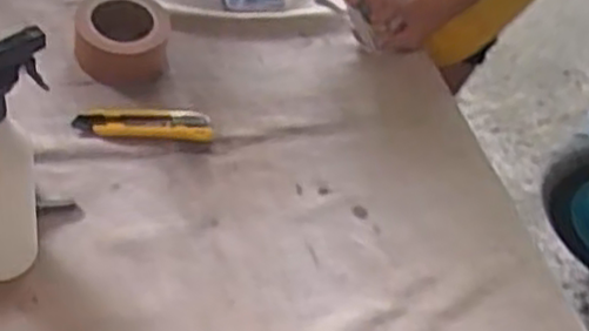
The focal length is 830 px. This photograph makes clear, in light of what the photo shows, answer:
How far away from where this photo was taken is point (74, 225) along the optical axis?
76.7 centimetres

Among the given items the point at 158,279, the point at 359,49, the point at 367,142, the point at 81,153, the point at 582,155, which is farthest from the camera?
the point at 582,155

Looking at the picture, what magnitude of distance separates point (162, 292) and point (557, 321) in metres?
0.351

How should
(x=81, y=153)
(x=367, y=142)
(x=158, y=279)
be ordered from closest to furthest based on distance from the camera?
(x=158, y=279) → (x=81, y=153) → (x=367, y=142)

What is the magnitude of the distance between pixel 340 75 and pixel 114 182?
308 mm

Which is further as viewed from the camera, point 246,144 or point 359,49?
point 359,49

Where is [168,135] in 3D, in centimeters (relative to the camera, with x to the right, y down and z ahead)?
(-13.1, -3.1, 86.2)

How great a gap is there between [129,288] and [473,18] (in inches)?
24.75

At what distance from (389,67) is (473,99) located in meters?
1.278

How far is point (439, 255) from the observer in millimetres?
825

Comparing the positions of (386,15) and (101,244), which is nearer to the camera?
(101,244)

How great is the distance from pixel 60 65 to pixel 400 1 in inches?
15.58

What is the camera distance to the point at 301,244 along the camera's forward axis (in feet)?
2.640

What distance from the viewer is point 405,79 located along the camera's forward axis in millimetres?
995

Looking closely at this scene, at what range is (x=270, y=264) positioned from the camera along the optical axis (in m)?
0.781

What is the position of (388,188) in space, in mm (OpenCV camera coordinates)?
(93, 23, 876)

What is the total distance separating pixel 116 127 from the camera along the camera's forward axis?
85.7cm

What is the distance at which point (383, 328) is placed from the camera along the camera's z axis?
760mm

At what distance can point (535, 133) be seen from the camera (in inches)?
86.29

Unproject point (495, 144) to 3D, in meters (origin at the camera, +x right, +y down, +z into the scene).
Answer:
(0.475, -0.052, 2.127)

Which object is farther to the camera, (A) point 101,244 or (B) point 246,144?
(B) point 246,144

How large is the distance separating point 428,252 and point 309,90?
0.245 metres

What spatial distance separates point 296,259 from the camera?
791 mm
